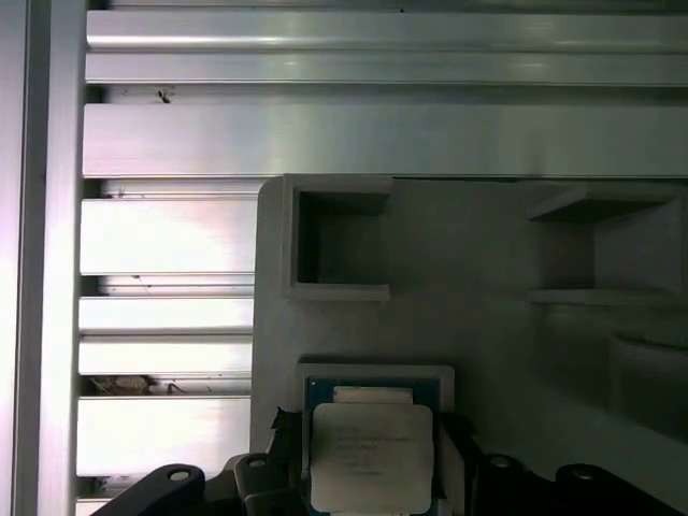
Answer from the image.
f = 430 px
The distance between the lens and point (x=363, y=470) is 14.9 cm.
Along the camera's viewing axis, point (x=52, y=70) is 17.4 cm out.
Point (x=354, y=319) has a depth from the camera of 16.6 cm.
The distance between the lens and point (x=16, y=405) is 16.8 cm.
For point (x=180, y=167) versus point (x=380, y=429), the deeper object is point (x=180, y=167).
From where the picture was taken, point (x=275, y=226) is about 16.7 cm away.
